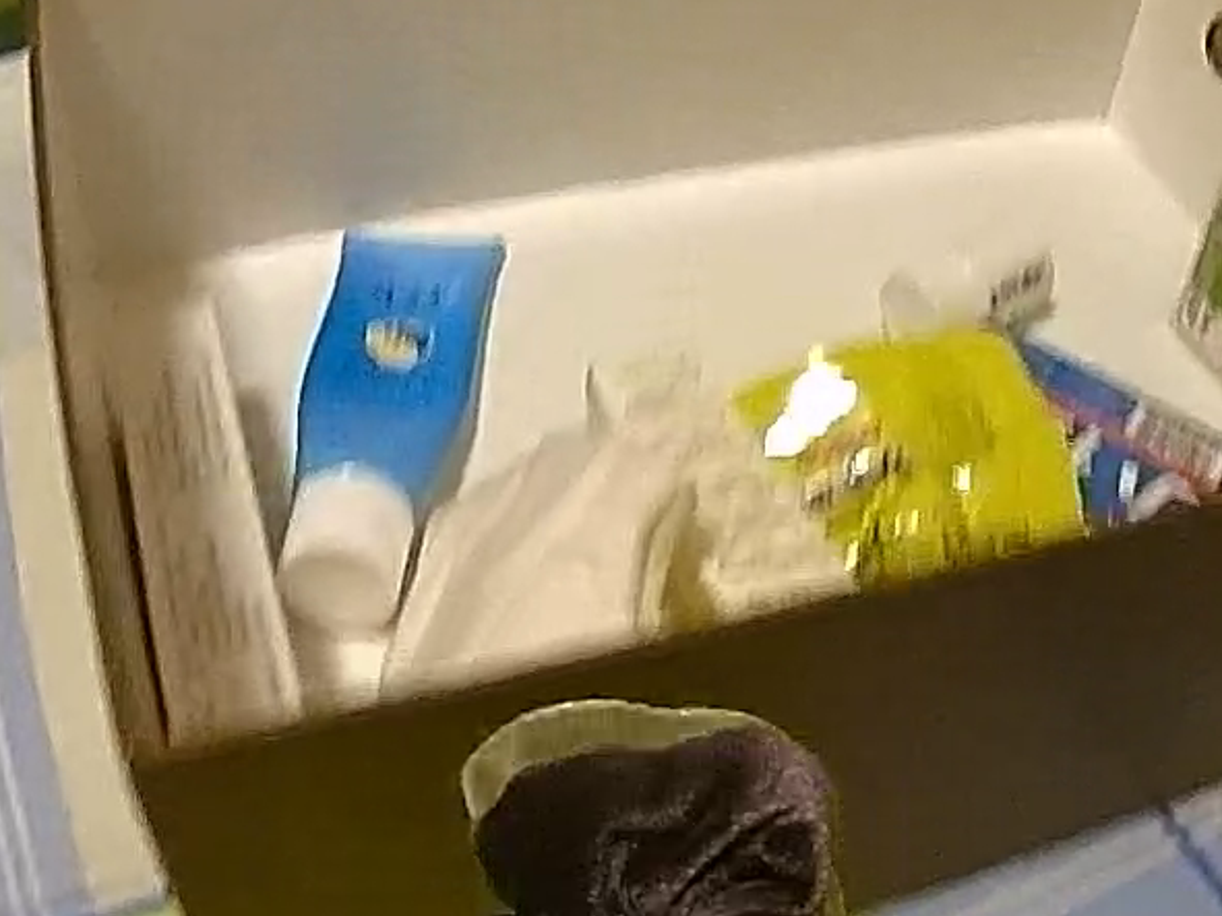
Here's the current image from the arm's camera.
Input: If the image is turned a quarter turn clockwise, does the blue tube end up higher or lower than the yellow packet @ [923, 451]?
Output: higher
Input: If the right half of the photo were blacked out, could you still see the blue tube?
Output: yes
